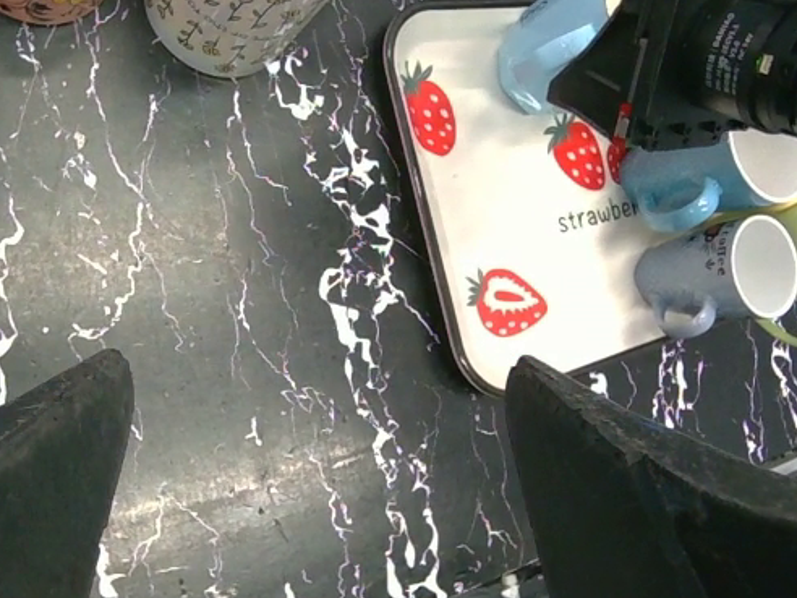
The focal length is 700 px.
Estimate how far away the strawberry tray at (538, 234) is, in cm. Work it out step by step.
Physical span ≈ 26.5 cm
Edges: (485, 0), (575, 370)
Span in the image = √((575 - 485)² + (370 - 0)²) = 381 px
Distance = focal length · physical span / span in the image = 700 · 26.5 / 381 = 48.7 cm
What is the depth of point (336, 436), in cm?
41.5
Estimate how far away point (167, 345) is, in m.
0.378
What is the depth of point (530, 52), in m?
0.448
